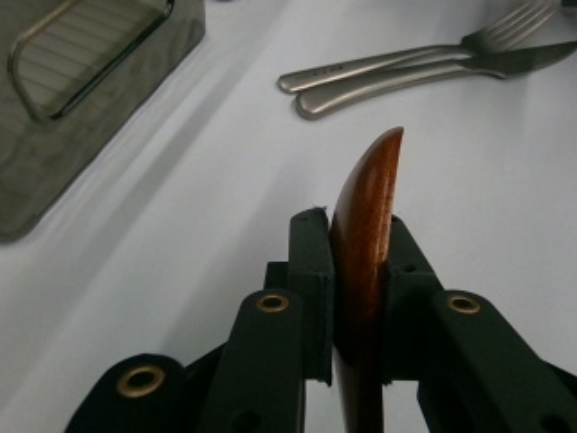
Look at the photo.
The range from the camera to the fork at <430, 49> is 23 centimetres.
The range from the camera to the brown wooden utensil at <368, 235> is 8 centimetres.
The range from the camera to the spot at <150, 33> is 17 centimetres.
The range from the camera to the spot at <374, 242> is 8 centimetres.
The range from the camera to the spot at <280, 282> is 9 centimetres.
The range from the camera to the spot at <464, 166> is 20 centimetres.
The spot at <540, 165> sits 20 centimetres from the camera.
